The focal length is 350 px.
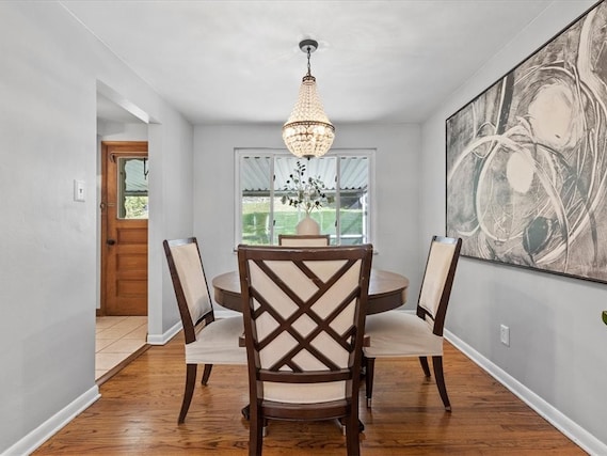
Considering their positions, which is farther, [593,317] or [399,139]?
[399,139]

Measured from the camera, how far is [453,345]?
10.6ft

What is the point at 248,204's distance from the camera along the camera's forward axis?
4453mm

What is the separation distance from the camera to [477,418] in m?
1.98

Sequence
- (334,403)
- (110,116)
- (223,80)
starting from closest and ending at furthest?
1. (334,403)
2. (223,80)
3. (110,116)

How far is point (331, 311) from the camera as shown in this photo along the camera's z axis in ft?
4.31

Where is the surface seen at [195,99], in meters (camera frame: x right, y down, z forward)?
(-1.06, -1.26, 3.44)

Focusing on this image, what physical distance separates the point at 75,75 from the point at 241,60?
3.58ft

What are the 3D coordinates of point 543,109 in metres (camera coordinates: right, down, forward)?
(1.38, -0.68, 1.98)

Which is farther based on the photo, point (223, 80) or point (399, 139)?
point (399, 139)

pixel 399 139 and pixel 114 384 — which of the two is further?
pixel 399 139

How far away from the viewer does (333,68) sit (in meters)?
2.76

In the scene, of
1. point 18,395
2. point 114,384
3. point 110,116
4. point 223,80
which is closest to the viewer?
point 18,395

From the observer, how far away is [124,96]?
2.67m

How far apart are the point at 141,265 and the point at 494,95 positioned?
409 centimetres

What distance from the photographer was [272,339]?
1.34m

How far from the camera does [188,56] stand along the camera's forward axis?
2.56 meters

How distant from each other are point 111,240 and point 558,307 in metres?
4.47

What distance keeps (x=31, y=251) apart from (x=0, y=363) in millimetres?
518

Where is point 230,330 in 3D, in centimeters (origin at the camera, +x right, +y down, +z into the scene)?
(-43, 61, 207)

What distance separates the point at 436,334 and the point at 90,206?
228 cm

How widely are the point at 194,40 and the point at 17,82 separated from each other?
1.08 meters

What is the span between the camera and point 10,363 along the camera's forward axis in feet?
5.29
